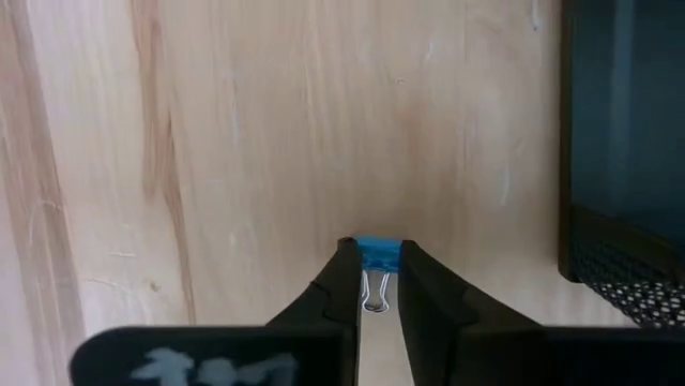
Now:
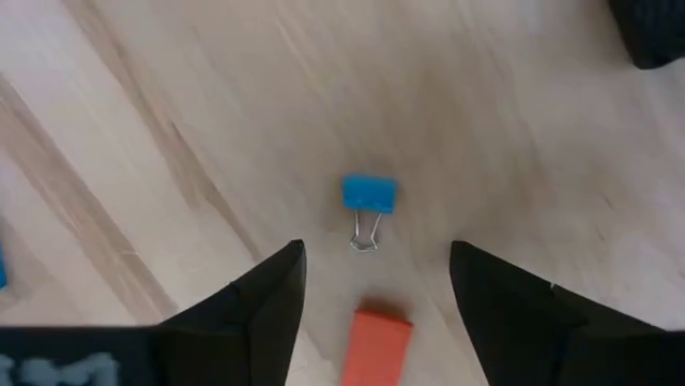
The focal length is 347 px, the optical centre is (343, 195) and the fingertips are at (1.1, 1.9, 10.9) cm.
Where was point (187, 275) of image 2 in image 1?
[107, 255]
